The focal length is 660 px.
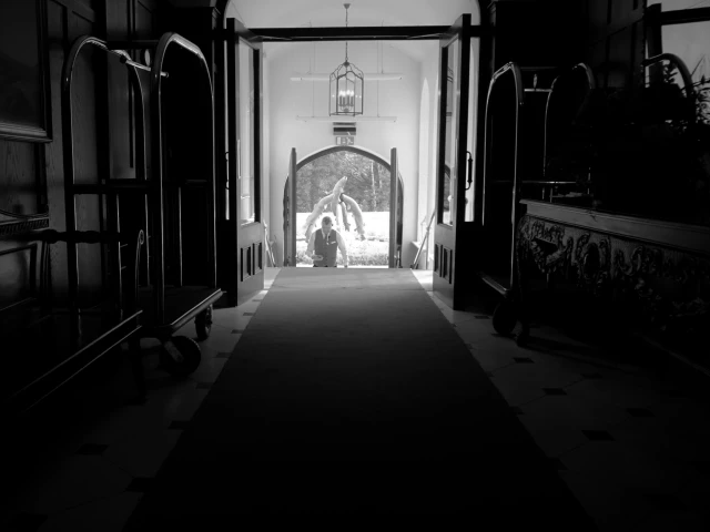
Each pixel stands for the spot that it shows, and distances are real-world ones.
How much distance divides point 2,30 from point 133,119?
1774 mm

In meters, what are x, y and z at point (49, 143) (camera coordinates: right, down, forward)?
(-1.61, -0.65, 3.40)

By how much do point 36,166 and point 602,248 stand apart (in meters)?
2.74

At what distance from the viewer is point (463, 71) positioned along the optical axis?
5360 millimetres

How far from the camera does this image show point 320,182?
18.7 meters

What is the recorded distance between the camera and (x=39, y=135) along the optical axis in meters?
3.24

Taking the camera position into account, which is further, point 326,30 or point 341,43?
point 341,43

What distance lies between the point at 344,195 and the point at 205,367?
13244mm

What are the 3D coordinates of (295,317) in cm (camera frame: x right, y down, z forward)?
(-47, 41, 526)

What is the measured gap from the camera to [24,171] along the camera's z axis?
3.16 m

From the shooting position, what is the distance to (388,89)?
12.6m

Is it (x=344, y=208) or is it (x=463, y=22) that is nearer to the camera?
(x=463, y=22)

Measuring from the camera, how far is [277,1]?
860 cm

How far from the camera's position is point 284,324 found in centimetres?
500

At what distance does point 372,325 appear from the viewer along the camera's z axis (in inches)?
197

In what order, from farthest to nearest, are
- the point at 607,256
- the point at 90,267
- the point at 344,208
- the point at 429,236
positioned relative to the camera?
1. the point at 344,208
2. the point at 429,236
3. the point at 90,267
4. the point at 607,256

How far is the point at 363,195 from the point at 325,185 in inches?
47.0

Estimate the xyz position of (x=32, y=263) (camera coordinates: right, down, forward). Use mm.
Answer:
(-1564, -13, 3131)

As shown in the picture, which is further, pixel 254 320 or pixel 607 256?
pixel 254 320

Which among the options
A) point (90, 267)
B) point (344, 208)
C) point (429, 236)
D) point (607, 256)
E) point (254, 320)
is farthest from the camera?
point (344, 208)

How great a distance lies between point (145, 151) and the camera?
4.89 meters

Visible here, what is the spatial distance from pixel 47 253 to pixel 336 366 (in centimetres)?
169

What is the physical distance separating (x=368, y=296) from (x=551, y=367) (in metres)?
2.56
